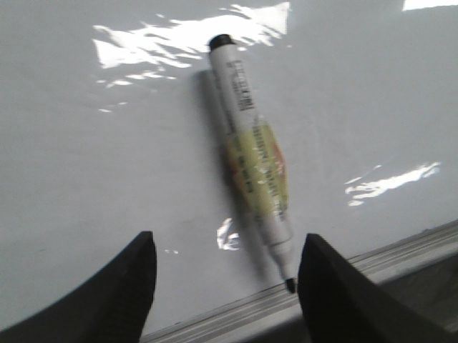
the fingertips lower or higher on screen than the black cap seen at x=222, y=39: lower
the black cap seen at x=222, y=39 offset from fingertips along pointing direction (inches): 3
